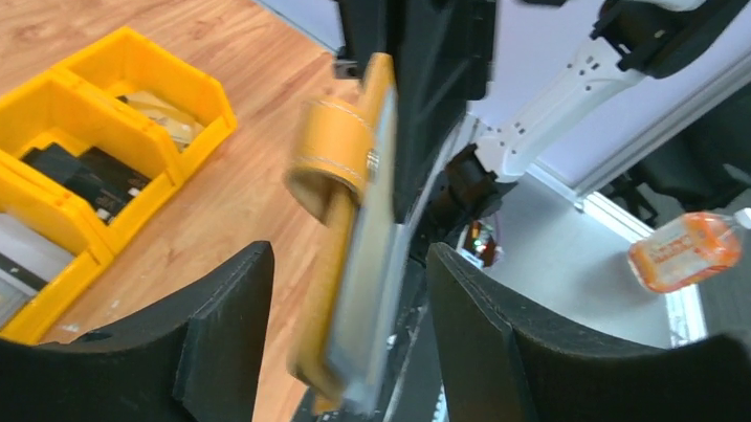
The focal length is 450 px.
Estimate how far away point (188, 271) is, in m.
0.497
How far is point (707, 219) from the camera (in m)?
0.743
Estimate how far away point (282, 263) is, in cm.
55.2
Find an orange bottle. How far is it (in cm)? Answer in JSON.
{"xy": [690, 250], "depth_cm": 74.7}
